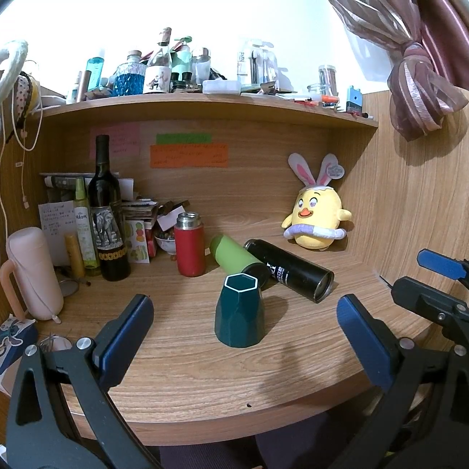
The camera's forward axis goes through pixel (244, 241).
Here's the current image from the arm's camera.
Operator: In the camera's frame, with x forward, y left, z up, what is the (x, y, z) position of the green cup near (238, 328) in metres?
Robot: (0.266, 0.009, -0.121)
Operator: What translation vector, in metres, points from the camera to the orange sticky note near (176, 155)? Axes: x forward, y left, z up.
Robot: (0.528, 0.178, 0.201)
